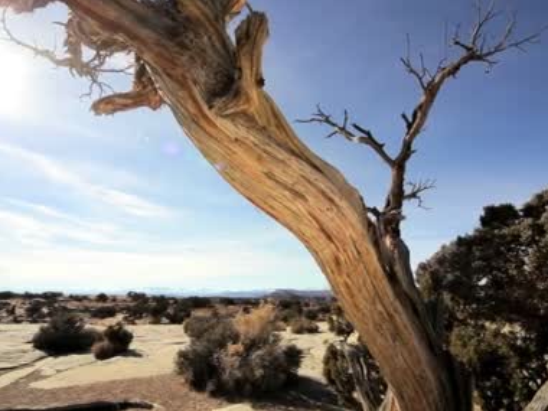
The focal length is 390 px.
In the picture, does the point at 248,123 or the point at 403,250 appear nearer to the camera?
the point at 248,123

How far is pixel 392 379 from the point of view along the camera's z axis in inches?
84.0

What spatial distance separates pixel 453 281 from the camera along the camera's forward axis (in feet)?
23.3

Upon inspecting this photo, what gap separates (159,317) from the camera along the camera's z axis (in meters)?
26.3

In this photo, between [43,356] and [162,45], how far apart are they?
1493 cm

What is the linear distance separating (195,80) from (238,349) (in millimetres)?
9098

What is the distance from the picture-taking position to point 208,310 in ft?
93.8

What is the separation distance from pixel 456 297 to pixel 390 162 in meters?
5.02

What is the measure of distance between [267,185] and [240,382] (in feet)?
27.5

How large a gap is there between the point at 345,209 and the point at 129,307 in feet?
111

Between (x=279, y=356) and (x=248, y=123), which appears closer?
(x=248, y=123)

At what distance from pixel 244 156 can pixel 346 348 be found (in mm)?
2036

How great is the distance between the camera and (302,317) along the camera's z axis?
22.9 m

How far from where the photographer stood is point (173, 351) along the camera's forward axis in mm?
13939

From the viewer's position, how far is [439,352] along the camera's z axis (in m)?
2.21

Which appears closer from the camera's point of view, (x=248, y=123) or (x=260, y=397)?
(x=248, y=123)

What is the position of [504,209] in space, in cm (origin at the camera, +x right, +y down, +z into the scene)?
(483, 9, 787)

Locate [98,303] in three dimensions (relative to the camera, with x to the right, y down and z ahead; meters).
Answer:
(-16.94, 9.54, 39.43)

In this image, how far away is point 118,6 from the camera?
202 cm

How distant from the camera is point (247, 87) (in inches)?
73.2

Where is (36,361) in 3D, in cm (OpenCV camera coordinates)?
(-745, 492, 1296)

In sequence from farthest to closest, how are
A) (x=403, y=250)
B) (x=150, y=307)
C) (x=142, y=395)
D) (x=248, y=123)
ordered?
(x=150, y=307)
(x=142, y=395)
(x=403, y=250)
(x=248, y=123)

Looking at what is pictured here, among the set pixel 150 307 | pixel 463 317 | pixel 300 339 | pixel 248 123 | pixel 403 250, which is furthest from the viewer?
pixel 150 307
